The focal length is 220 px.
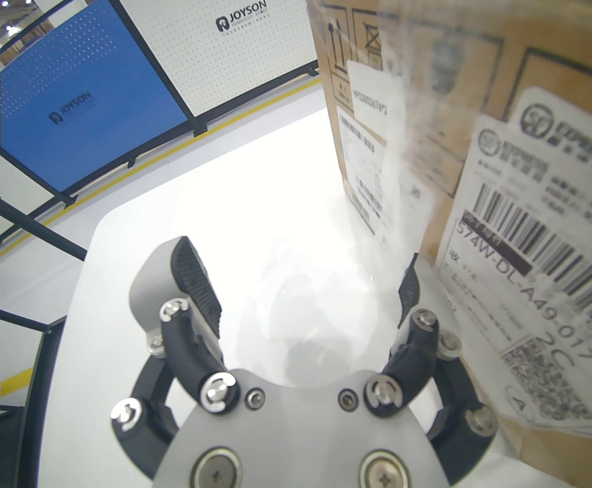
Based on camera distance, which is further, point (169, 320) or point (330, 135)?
point (330, 135)

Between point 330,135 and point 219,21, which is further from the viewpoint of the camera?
point 219,21

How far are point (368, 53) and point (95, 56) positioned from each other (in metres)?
2.30

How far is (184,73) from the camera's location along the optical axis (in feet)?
5.41

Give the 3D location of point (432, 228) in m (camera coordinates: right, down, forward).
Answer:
(0.058, -0.007, 0.097)

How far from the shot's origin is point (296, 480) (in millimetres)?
42

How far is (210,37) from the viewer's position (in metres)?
1.55

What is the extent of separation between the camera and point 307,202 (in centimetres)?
24.6

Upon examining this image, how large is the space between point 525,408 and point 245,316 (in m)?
0.18

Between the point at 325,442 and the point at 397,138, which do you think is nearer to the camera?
the point at 325,442

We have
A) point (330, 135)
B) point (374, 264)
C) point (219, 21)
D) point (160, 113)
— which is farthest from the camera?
point (160, 113)

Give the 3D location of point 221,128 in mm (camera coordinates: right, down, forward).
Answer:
(-701, -1012, 1896)

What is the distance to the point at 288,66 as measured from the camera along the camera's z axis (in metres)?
1.87

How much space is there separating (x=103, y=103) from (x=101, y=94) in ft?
0.23

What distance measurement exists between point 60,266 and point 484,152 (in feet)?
7.20

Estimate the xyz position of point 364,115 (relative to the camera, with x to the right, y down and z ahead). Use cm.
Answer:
(3.3, -6.8, 11.6)

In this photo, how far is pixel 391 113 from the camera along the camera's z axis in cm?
9.2

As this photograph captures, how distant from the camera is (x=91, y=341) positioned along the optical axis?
0.732 feet

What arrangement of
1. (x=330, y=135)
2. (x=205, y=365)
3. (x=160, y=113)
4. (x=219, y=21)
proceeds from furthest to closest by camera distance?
(x=160, y=113) > (x=219, y=21) > (x=330, y=135) > (x=205, y=365)

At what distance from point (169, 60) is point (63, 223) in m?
1.60

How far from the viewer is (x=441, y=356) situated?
0.08 m

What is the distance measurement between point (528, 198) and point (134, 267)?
13.60 inches

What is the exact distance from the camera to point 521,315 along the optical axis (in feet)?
0.21
